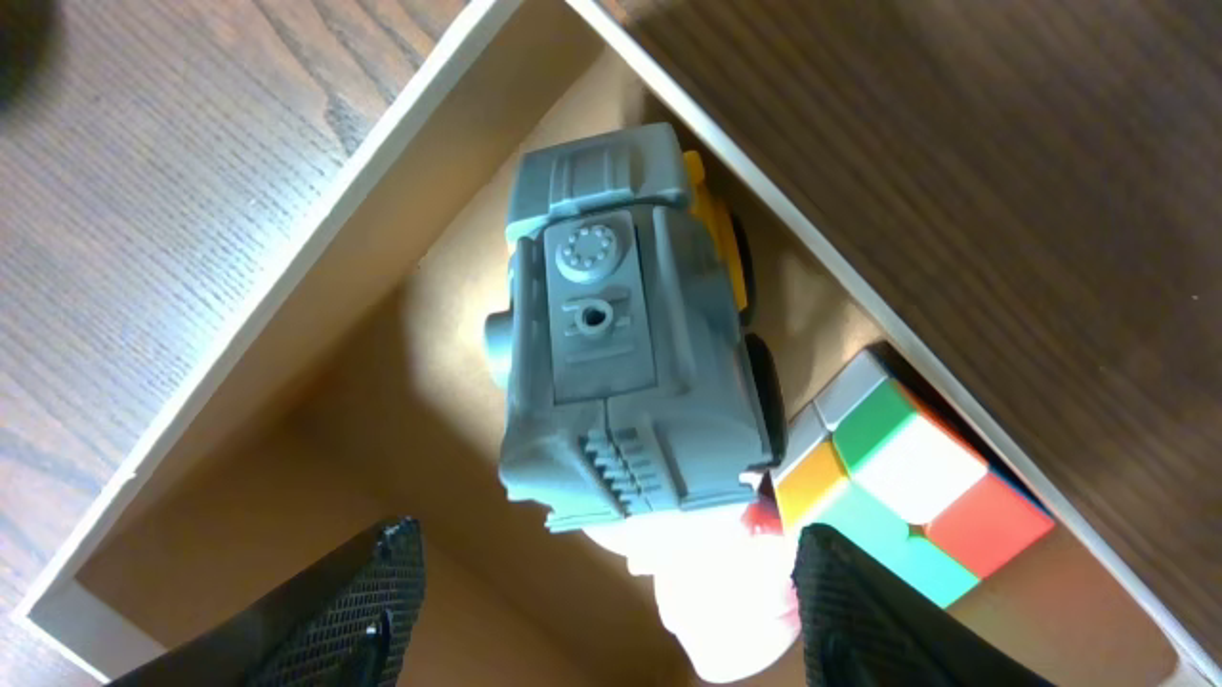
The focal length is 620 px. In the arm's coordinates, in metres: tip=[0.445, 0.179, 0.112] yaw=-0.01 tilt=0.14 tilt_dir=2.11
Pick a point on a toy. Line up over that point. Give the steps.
Toy: at (634, 373)
Where the gripper would land: (614, 489)
Error right in the picture ≈ 0.004 m
Error up in the picture ≈ 0.023 m
Picture right, in the arm's axes = (cos(yaw), sin(yaw)) = (cos(-0.01), sin(-0.01)) = (1.000, -0.010)
Picture up, in the arm's axes = (-sin(yaw), cos(yaw)) = (0.010, 1.000)
Move = error right × picture right + error up × picture up = 0.004 × (1.000, -0.010) + 0.023 × (0.010, 1.000) = (0.004, 0.023) m
New position = tip + move = (0.445, 0.179) + (0.004, 0.023) = (0.449, 0.202) m
Distance to move = √(0.004² + 0.023²) = 0.023 m
Lined up already (within 0.02 m)? 0.023 ≥ 0.02, so no
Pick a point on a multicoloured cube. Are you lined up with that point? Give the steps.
Multicoloured cube: at (881, 476)
Where the gripper would land: (614, 489)
Error right in the picture ≈ 0.071 m
Error up in the picture ≈ -0.026 m, after correcting for the viewing angle (in raw pixels, the point is above the landing spot)
Picture right, in the arm's axes = (cos(yaw), sin(yaw)) = (cos(-0.01), sin(-0.01)) = (1.000, -0.010)
Picture up, in the arm's axes = (-sin(yaw), cos(yaw)) = (0.010, 1.000)
Move = error right × picture right + error up × picture up = 0.071 × (1.000, -0.010) + (-0.026) × (0.010, 1.000) = (0.071, -0.027) m
New position = tip + move = (0.445, 0.179) + (0.071, -0.027) = (0.516, 0.152) m
Distance to move = √(0.071² + (-0.027)²) = 0.076 m
Lined up (within 0.02 m)? 0.076 ≥ 0.02, so no
